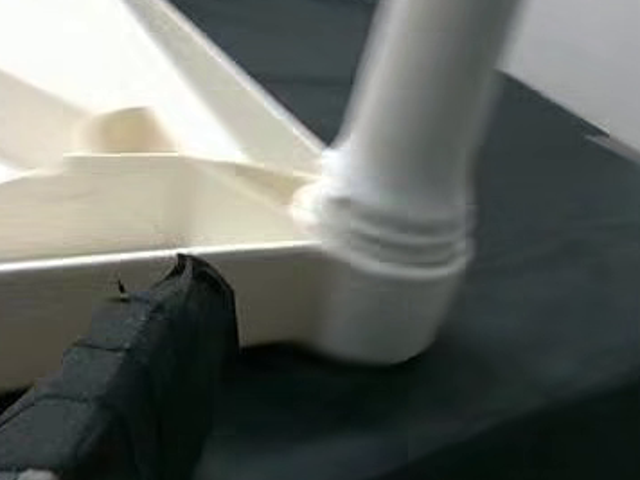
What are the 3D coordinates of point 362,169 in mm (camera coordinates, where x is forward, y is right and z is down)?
(219, 13, -21)

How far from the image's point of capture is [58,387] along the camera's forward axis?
0.244 ft

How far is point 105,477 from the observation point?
0.071 metres

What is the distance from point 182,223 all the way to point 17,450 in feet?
0.580

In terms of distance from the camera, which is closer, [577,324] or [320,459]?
[320,459]

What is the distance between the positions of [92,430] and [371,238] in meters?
0.158

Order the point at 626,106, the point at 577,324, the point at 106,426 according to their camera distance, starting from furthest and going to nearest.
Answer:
the point at 626,106 → the point at 577,324 → the point at 106,426

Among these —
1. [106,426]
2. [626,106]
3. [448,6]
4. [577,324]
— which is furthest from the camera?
[626,106]

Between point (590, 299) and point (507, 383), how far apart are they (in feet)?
0.307

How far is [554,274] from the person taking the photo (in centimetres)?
33.7

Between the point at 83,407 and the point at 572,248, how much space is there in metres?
0.332

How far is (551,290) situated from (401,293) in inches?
4.74

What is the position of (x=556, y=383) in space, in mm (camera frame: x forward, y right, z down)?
(256, 83, 51)

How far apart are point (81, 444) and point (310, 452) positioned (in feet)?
0.466

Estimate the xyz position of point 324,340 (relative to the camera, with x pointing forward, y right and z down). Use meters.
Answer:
(0.236, 0.002, 0.031)

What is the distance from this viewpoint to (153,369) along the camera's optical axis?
8.0 centimetres

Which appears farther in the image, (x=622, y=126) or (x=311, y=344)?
(x=622, y=126)

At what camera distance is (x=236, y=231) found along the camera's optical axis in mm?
239

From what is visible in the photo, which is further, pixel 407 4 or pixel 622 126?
pixel 622 126

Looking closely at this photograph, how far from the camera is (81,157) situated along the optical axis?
21.3 centimetres

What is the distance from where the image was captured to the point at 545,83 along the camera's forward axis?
1.993ft

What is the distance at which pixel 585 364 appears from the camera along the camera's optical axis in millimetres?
272

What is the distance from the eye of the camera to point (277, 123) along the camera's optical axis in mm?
291
